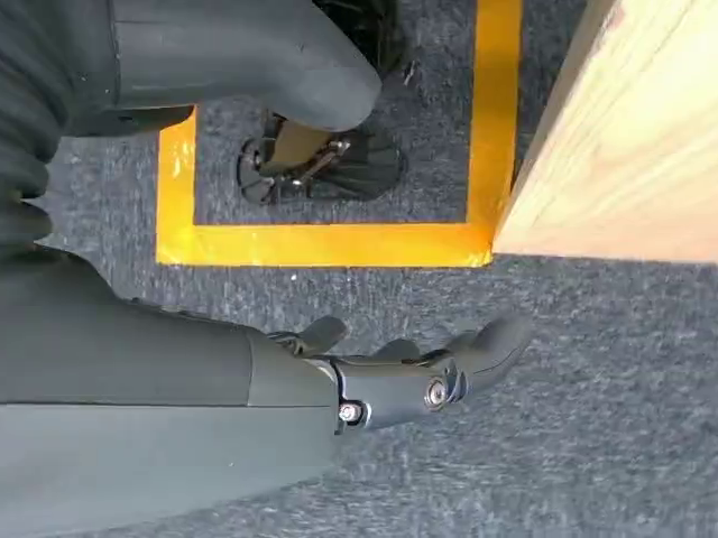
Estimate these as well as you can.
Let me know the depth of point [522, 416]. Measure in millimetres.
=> 589 millimetres
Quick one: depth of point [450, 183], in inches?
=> 23.9 inches
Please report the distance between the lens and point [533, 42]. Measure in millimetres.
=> 588 millimetres
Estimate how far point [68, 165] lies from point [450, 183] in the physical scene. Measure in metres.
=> 0.526 metres
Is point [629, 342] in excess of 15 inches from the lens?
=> yep
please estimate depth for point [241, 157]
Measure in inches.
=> 25.6 inches
